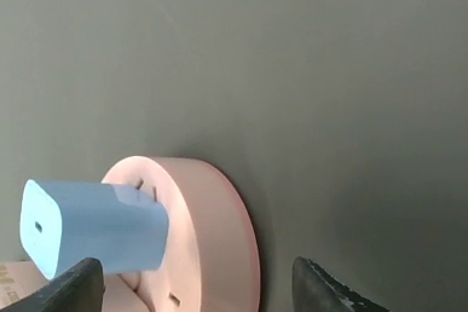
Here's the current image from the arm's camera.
Judging by the camera view, is the blue plug within 9.4 cm of the gripper's fingertips, straight-line? True or false?
Answer: true
in the image, relative to the pink socket, is the blue plug left or right?
Answer: left
